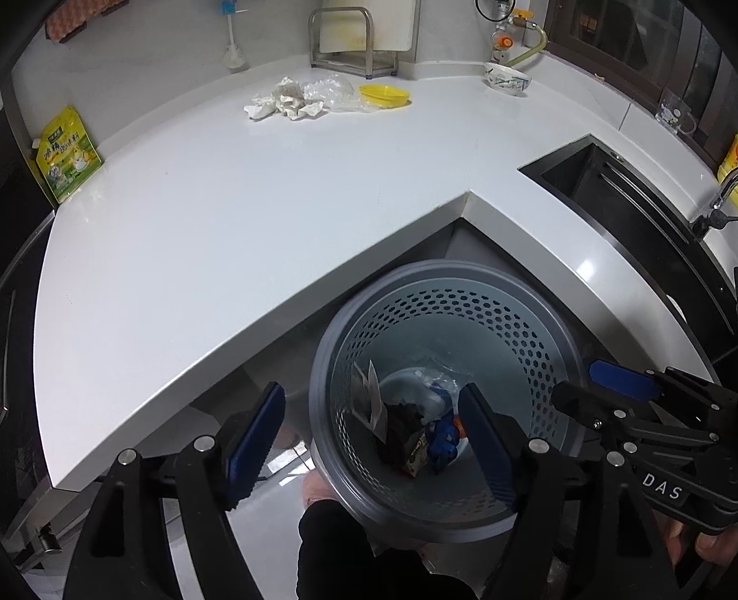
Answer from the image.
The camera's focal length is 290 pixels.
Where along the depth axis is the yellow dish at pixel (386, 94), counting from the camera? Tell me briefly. Roughly 368 millimeters.
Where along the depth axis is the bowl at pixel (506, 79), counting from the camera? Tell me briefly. Roughly 442 millimeters.
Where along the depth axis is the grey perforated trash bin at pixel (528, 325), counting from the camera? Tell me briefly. Roughly 287 millimeters.
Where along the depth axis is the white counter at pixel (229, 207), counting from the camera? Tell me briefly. Roughly 235 millimeters.
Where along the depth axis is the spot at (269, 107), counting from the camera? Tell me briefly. Roughly 336 millimeters.
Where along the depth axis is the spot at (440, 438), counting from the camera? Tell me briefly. Roughly 402 millimeters.
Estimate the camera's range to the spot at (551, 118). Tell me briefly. The depth is 439 millimeters.
